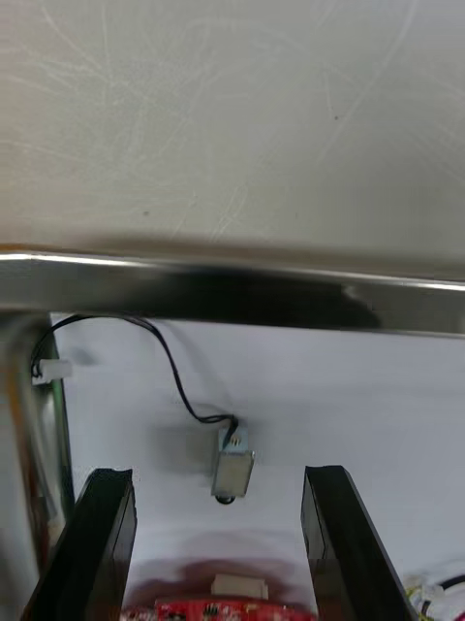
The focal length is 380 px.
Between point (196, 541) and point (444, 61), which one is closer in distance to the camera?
point (444, 61)

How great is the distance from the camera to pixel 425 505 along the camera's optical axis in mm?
137

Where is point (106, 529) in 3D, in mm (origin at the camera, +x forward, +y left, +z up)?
(80, 25, -49)

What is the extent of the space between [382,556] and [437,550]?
104 millimetres

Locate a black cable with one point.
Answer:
[172,362]

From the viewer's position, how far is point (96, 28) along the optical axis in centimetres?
7.7

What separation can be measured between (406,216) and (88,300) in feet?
0.254

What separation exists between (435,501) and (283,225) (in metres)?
0.117

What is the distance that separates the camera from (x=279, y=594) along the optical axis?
15.8cm

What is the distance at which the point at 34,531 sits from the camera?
4.70 inches

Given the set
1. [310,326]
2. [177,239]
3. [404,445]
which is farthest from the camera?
[404,445]

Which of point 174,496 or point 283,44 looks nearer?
point 283,44

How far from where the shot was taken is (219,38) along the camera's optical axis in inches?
3.09

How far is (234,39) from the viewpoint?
7.9 cm

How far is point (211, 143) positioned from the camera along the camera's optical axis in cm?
8.7

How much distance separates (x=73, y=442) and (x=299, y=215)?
0.097 m

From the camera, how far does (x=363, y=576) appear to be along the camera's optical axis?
0.228 feet

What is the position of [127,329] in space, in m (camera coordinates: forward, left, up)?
(0.103, 0.026, -0.008)
